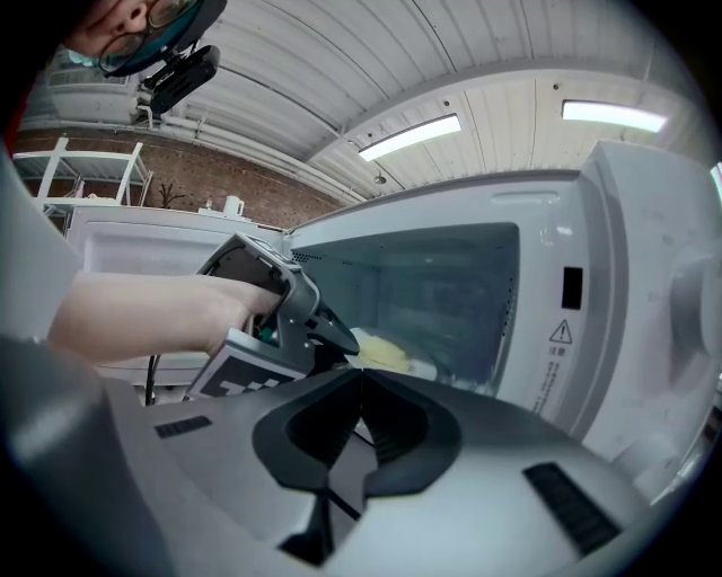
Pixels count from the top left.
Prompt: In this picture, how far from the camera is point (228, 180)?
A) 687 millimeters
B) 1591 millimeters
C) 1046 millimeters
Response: B

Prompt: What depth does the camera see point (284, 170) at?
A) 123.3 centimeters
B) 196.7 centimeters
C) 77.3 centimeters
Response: B

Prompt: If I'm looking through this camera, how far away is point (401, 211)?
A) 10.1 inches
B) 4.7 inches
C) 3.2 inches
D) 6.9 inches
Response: B

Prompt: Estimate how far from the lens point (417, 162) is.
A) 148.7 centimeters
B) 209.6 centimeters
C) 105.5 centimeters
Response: B

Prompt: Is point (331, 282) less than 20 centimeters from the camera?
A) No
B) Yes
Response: A

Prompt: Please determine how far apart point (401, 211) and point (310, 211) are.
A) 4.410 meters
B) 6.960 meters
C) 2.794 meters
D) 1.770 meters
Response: C

